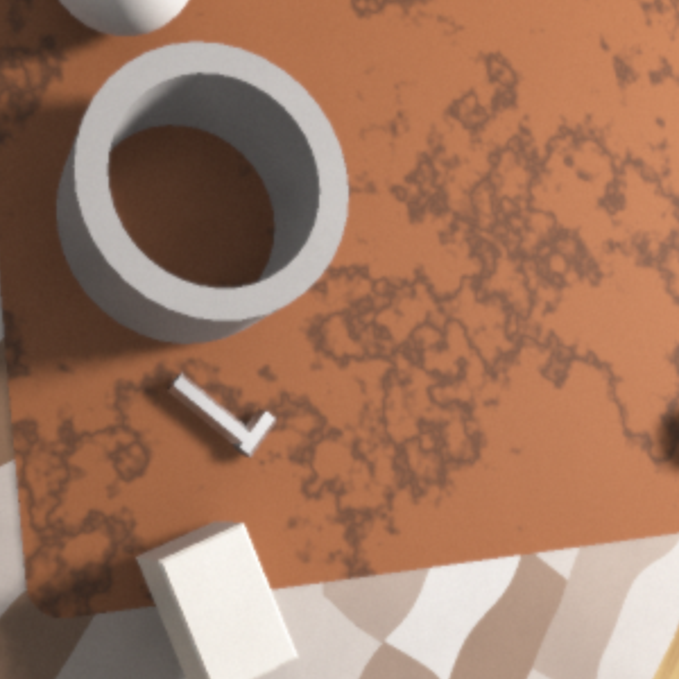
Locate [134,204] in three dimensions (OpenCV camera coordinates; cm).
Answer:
(-7.9, -5.2, 37.9)

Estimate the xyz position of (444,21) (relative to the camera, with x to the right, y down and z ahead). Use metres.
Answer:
(0.044, -0.137, 0.449)

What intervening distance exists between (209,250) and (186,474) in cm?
8.8

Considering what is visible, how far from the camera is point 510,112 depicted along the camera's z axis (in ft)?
1.49

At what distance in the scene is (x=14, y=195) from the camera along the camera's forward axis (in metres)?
0.36

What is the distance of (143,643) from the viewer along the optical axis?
1.156 feet

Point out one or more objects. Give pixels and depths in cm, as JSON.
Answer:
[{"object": "hex key", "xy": [222, 417], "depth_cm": 37.1}, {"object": "block", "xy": [218, 607], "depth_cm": 32.7}]

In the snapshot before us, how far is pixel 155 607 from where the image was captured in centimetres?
35.6

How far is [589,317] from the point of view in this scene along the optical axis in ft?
1.49

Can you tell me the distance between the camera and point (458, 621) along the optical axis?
404 mm

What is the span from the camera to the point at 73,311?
14.28 inches

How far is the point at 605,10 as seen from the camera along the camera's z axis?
0.48 m
